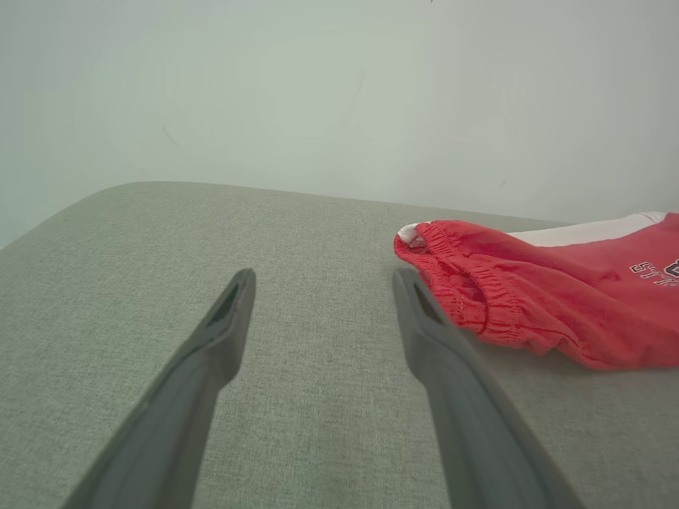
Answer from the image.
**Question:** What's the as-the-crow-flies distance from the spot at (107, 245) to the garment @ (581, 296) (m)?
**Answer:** 0.390 m

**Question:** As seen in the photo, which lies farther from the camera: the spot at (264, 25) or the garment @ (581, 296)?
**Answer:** the spot at (264, 25)

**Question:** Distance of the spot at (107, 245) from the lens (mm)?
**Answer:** 305 mm

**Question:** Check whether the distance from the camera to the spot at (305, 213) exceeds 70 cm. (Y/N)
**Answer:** N

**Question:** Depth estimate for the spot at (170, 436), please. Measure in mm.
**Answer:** 56 mm

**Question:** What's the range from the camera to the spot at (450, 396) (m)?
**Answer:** 0.071 m

